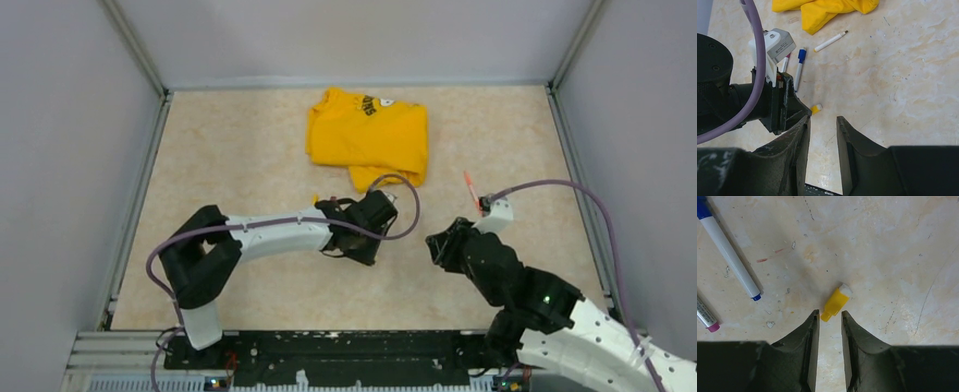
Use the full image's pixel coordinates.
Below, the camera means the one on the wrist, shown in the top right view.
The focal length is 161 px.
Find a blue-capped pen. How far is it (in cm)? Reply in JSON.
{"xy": [799, 70], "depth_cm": 38.0}
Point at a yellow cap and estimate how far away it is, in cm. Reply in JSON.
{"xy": [816, 107], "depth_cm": 34.1}
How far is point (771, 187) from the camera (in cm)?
5.4
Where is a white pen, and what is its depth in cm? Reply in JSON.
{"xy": [829, 42], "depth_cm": 35.1}
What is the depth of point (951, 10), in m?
0.252
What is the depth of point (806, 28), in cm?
36.3
